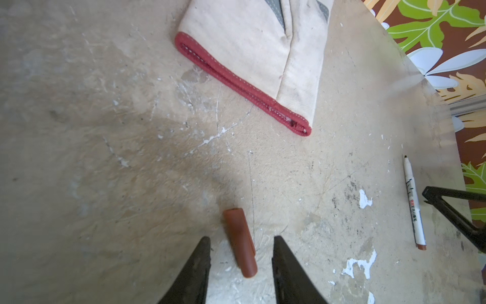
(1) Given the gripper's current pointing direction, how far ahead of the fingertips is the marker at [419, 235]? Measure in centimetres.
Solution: 10.6 cm
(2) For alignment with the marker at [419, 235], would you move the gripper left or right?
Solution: Right
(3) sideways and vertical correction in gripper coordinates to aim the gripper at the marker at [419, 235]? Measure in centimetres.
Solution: 25.9 cm to the right; 12.9 cm down
